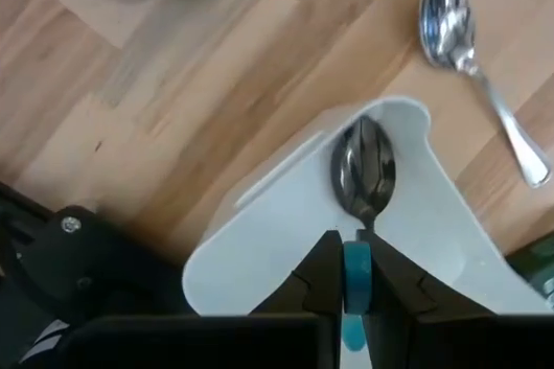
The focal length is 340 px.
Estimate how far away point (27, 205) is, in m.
0.20
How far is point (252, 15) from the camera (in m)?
0.19
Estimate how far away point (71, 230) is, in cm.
18.7
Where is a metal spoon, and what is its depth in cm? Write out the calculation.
Position in the image: (362, 163)
Opposite edges: (332, 177), (394, 170)
Size in pixels = √((394 − 332)² + (177 − 170)²) = 62 px
Real size ≈ 4.0 cm
Distance = focal length × real size ÷ size in pixels = 340 × 4.0 ÷ 62 = 21.9 cm
